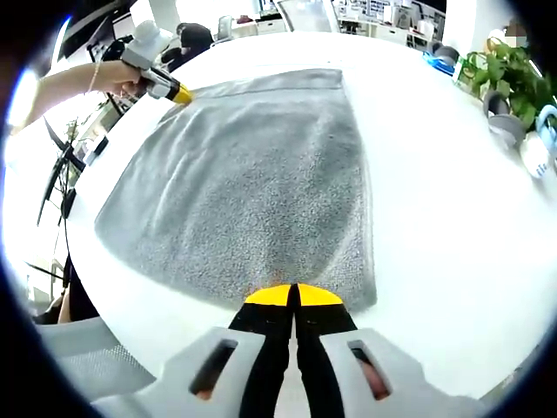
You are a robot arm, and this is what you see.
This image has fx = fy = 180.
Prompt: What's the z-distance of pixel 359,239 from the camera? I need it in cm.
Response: 12.3 cm.

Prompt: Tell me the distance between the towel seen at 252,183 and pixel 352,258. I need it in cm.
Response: 9.8 cm.

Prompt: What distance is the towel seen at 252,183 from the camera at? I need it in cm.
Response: 15.1 cm.

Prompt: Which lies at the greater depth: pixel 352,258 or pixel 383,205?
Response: Pixel 383,205.

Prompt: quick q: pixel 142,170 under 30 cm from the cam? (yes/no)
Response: Yes.

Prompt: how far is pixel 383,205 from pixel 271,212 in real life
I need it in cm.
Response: 9.4 cm.

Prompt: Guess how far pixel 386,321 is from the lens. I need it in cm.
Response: 9.9 cm.

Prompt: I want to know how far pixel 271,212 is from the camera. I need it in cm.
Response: 13.6 cm.

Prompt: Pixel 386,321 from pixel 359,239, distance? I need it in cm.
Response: 6.8 cm.

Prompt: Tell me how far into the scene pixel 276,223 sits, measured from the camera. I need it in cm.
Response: 13.1 cm.

